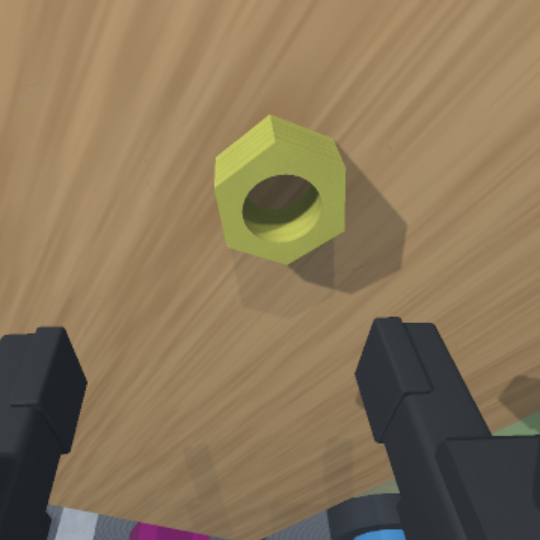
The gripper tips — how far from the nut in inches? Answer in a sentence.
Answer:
From the end effector fingertips to the nut it is 2.6 inches.
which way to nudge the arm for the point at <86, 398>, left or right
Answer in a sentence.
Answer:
The point at <86, 398> is positioned to the gripper's left.
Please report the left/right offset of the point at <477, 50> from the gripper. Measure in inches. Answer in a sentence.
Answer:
The lateral shift required before the jaws line up with the point at <477, 50> is 2.9 inches right.
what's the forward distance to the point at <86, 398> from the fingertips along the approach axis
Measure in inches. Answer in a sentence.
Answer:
The remaining forward travel before the fingers are even with the point at <86, 398> is 2.9 inches.
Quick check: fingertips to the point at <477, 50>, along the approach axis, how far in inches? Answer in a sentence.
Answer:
The forward offset of the point at <477, 50> from the gripper's fingertips along the approach axis is 2.7 inches.
